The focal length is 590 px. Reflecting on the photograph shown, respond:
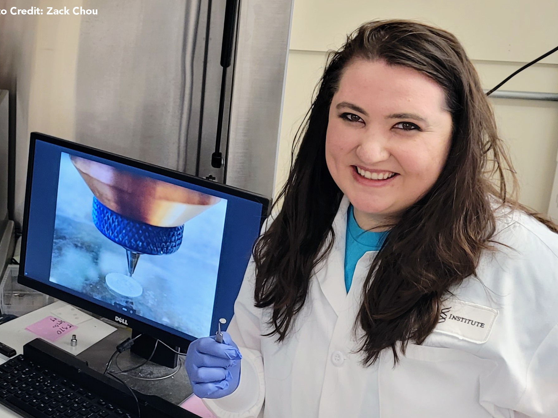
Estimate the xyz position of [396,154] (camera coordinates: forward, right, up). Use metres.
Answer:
(0.80, 0.16, 0.07)

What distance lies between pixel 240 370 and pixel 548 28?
1.30m

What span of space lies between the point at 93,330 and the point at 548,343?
3.27ft

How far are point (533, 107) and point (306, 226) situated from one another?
1041 mm

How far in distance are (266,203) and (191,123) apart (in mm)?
589

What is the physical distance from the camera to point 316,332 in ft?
3.11

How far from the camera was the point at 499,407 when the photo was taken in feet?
2.76

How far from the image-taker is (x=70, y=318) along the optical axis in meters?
1.42

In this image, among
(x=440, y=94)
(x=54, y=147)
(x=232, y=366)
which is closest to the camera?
(x=440, y=94)

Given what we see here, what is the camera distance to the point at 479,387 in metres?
0.84

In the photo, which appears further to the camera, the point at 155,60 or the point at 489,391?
the point at 155,60

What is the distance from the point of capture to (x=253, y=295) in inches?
41.1

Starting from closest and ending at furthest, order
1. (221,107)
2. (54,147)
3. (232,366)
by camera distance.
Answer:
(232,366), (54,147), (221,107)

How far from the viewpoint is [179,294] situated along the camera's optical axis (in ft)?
3.81

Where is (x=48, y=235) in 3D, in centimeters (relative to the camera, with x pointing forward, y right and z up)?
(130, -51, -6)

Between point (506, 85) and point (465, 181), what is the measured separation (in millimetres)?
1028

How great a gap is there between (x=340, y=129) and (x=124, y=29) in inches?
35.5

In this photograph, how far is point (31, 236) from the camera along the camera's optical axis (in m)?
1.32

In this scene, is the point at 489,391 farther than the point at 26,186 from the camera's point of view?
No

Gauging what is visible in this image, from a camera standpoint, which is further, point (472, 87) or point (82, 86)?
point (82, 86)

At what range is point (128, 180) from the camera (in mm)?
1173

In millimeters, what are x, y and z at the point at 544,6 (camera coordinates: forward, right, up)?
(1631, 742, 568)

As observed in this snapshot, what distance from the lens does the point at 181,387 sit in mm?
1209
